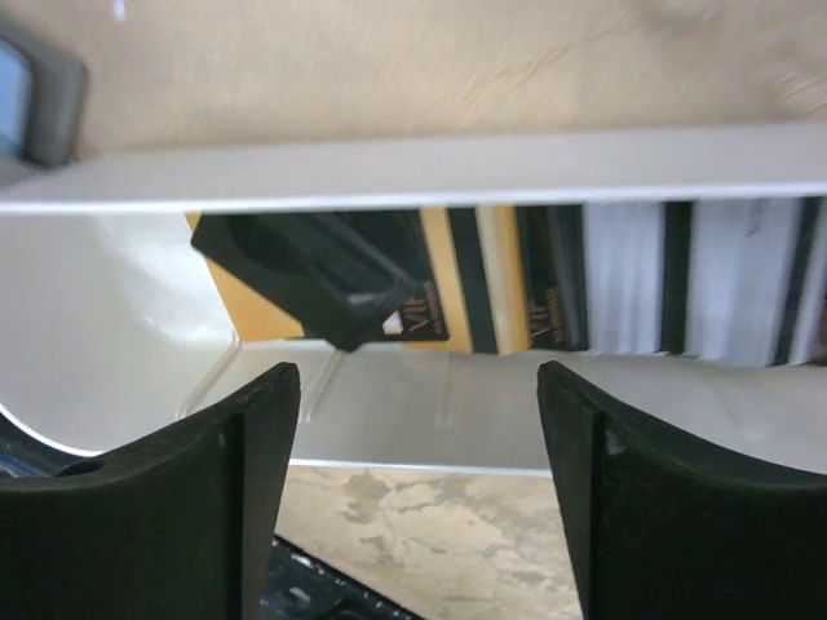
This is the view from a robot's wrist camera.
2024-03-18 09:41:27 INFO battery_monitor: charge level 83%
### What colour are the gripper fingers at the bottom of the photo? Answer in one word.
Black

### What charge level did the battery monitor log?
83%

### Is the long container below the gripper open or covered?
It is open at the top, so its contents can be seen.

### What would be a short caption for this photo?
Gripper above a bin of small packets

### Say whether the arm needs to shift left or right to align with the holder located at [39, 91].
Left.

